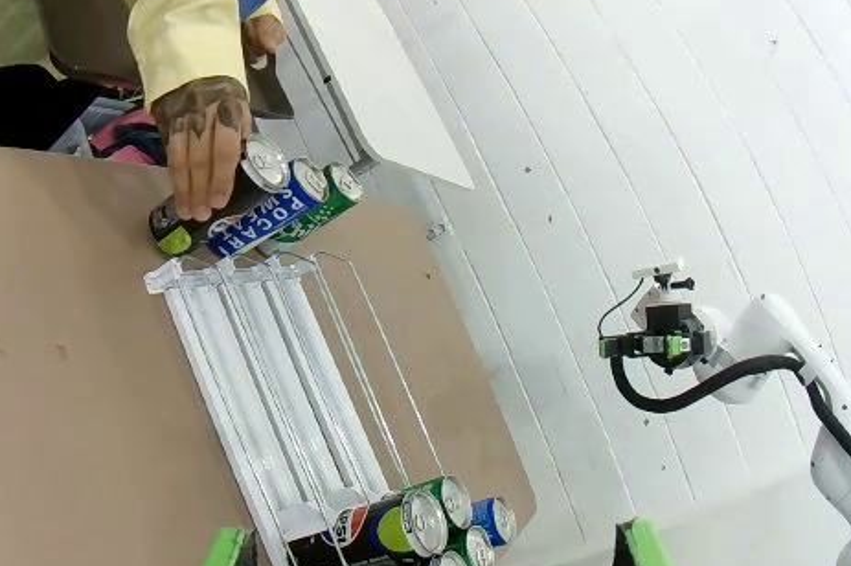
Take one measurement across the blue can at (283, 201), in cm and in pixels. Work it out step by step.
Real size ~ 13.0 cm
Edges: (219, 254), (320, 171)
Size in pixels = sqrt((320 - 219)**2 + (254 - 171)**2) = 131 px
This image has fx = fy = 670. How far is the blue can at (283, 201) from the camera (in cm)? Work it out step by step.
Distance from the camera = focal length * real size / size in pixels = 670 * 13.0 / 131 = 66.5 cm
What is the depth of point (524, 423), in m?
2.15
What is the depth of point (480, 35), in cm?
208.0
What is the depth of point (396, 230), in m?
1.08
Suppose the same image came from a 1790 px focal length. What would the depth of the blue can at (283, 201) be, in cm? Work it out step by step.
Distance from the camera = focal length * real size / size in pixels = 1790 * 13.0 / 131 = 177.6 cm
